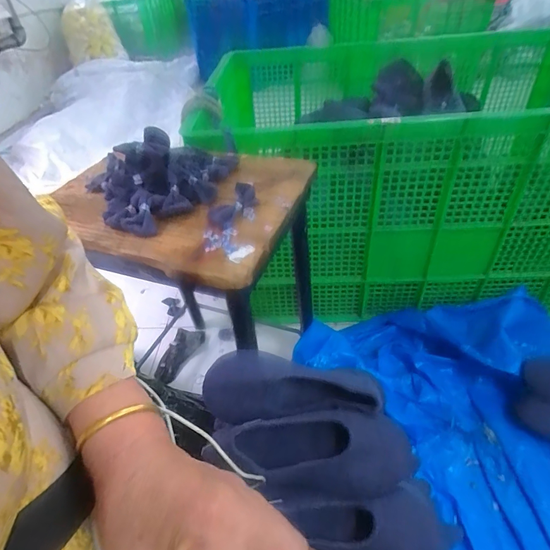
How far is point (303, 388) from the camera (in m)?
0.476
